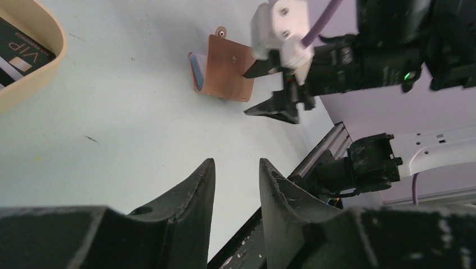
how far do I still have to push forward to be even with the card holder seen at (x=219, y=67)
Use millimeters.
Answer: 210 millimeters from the fingertips.
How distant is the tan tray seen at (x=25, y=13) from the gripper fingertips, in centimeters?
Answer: My estimate: 21.3 centimeters.
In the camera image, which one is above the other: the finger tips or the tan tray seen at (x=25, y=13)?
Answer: The tan tray seen at (x=25, y=13) appears above the finger tips in the camera image.
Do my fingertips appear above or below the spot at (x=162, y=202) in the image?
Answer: The fingertips appear above the spot at (x=162, y=202) in the image.
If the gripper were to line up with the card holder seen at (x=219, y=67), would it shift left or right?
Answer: For the card holder seen at (x=219, y=67), it's left.
